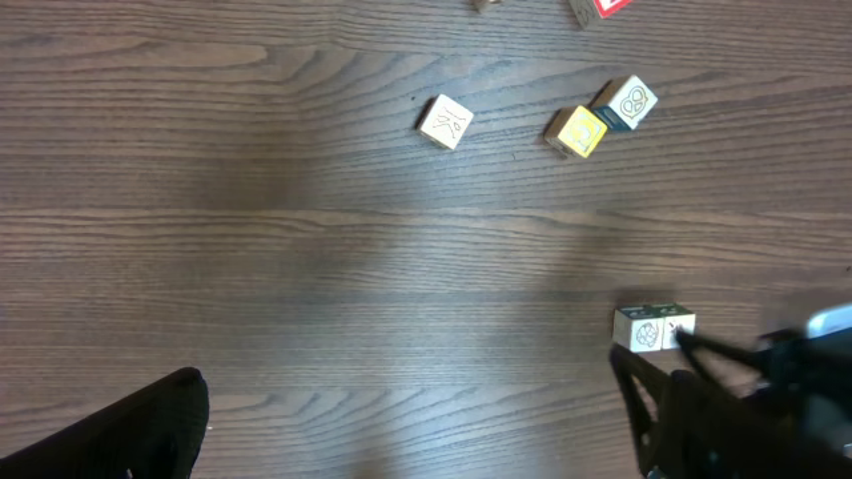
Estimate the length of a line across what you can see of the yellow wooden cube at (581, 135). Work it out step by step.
Real size ≈ 3.7 cm
Endpoints: (557, 118), (596, 146)
Size in the image = √((596 − 557)² + (146 − 118)²) = 48 px
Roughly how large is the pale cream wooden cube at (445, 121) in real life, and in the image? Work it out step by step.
Real size ≈ 3.2 cm
Endpoints: (434, 141), (456, 103)
Size in the image = √((456 − 434)² + (141 − 103)²) = 44 px
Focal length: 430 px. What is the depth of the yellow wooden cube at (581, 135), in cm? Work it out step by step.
Distance from the camera = focal length × real size / size in the image = 430 × 3.7 / 48 = 33.1 cm
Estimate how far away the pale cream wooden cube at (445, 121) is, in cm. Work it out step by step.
Distance from the camera = focal length × real size / size in the image = 430 × 3.2 / 44 = 31.3 cm
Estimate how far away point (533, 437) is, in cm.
41.4
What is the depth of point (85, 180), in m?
0.32
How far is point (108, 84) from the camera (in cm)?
31.0
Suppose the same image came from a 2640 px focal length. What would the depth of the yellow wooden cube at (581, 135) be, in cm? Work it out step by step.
Distance from the camera = focal length × real size / size in the image = 2640 × 3.7 / 48 = 203.5 cm
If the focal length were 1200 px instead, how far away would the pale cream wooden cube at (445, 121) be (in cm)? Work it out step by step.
Distance from the camera = focal length × real size / size in the image = 1200 × 3.2 / 44 = 87.3 cm
